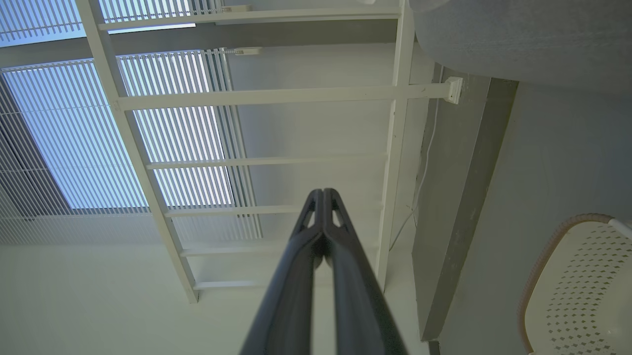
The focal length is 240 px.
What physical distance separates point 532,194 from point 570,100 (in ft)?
0.639

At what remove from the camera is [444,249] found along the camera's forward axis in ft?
2.756

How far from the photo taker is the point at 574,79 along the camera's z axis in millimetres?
173

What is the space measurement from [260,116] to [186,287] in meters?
0.751

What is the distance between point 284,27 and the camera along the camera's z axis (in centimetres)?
70.9

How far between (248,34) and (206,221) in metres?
0.686

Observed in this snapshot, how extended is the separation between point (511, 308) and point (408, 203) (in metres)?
0.448

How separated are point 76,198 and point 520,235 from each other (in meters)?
1.619

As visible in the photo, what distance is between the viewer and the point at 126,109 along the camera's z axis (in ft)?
2.197

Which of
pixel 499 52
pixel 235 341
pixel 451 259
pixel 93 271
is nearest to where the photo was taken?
pixel 499 52

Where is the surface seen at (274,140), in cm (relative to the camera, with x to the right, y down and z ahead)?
(-15.6, -13.4, 90.2)

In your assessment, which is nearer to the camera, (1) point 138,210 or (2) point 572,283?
(2) point 572,283

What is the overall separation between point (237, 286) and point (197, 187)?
458 mm

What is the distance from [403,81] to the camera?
2.209 ft

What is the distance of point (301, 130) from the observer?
88.2 cm

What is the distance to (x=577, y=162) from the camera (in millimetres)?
400

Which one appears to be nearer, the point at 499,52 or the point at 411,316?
the point at 499,52

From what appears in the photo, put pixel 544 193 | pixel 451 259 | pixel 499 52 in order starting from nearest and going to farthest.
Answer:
pixel 499 52 < pixel 544 193 < pixel 451 259

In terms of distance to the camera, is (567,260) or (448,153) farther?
(448,153)

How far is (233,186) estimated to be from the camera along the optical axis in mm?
921

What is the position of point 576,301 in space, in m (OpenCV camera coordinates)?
(0.461, 0.222, 0.402)

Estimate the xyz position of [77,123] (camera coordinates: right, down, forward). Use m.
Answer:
(-0.911, -0.206, 0.882)

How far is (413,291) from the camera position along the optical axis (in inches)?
41.29
